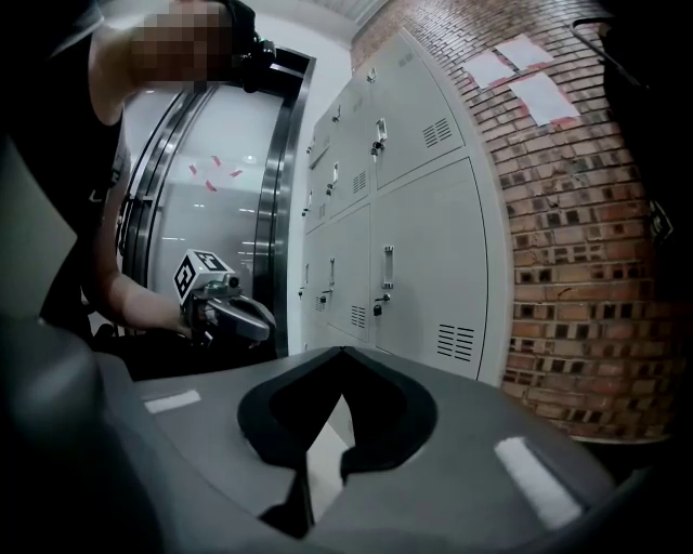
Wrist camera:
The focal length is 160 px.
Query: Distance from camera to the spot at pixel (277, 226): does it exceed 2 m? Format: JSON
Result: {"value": false}
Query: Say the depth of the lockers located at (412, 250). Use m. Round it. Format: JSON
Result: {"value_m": 0.36}
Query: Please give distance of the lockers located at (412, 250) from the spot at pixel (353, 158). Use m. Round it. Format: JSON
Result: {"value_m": 0.49}
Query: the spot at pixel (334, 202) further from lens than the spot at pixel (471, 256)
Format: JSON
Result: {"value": true}
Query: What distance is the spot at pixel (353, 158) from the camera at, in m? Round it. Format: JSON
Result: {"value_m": 0.59}
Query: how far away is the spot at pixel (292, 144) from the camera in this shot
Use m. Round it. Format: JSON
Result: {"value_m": 1.06}
